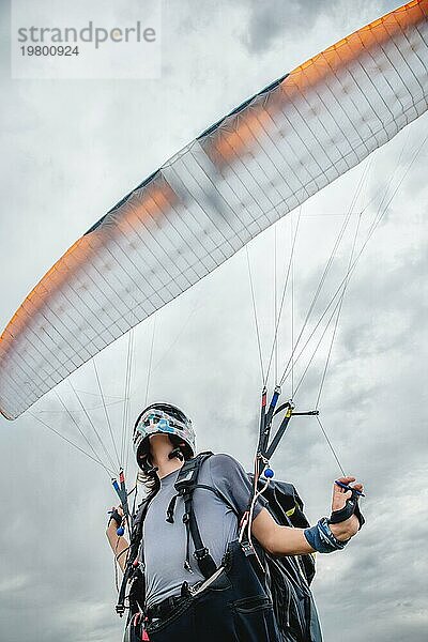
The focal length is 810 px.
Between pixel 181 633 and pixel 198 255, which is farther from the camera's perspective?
pixel 198 255

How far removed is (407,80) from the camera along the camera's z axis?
246 inches

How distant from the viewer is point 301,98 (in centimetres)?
618

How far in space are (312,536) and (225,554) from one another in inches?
13.9

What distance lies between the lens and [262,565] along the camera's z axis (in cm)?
322

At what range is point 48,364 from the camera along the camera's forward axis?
726cm

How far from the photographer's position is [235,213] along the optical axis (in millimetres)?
6418

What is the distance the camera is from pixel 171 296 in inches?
265

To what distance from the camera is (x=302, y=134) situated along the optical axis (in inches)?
247

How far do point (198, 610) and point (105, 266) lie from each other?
3.97 meters

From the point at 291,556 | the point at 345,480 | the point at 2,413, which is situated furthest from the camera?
the point at 2,413

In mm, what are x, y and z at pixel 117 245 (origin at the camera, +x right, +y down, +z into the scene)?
(-787, -613, 6547)

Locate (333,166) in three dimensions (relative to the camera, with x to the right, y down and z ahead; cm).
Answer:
(96, -124, 648)

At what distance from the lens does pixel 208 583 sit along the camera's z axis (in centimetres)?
308

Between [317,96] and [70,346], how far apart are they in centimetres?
298

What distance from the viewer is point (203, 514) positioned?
10.9 ft

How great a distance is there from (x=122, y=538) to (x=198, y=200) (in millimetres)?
3049

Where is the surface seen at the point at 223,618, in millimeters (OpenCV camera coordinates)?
(34, 1115, 3016)

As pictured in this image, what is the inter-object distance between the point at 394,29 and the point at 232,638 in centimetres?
478

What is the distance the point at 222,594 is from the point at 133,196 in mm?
4012

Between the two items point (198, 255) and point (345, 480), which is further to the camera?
point (198, 255)

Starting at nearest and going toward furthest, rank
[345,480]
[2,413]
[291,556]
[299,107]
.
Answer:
[345,480] → [291,556] → [299,107] → [2,413]

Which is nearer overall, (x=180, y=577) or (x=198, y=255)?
(x=180, y=577)
